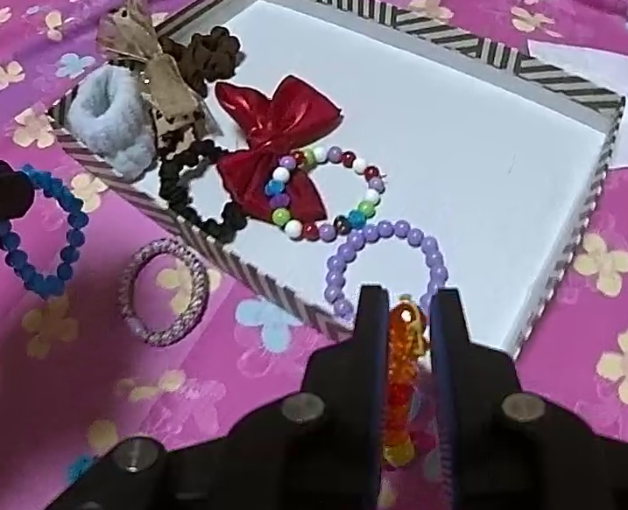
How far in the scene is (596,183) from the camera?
27.3cm

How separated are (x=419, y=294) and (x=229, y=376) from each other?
108 millimetres

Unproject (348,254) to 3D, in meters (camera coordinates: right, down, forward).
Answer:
(0.018, 0.000, 0.291)

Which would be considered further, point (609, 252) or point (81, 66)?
point (81, 66)

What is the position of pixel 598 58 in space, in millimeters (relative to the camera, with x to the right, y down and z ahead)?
(234, -159, 376)

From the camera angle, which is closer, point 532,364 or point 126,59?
point 532,364

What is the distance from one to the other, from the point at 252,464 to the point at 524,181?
0.949ft

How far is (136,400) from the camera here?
0.263 meters

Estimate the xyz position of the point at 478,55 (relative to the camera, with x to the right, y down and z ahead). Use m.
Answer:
(0.116, -0.141, 0.349)

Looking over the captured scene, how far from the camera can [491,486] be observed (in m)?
0.066

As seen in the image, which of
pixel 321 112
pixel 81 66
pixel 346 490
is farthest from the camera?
pixel 81 66

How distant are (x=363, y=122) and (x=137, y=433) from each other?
24.1cm

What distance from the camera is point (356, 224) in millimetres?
300

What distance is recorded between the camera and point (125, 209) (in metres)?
0.331

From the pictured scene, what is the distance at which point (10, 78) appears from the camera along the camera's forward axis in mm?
422

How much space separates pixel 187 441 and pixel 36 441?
0.089 meters

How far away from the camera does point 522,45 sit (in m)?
0.391

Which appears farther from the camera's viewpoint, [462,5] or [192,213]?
[462,5]

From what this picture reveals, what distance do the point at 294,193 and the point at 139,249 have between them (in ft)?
0.328

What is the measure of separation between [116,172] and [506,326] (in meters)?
0.233

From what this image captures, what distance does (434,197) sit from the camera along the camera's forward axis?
0.313 m

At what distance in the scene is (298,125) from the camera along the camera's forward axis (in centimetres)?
33.6

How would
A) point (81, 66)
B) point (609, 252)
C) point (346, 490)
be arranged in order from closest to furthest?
point (346, 490)
point (609, 252)
point (81, 66)
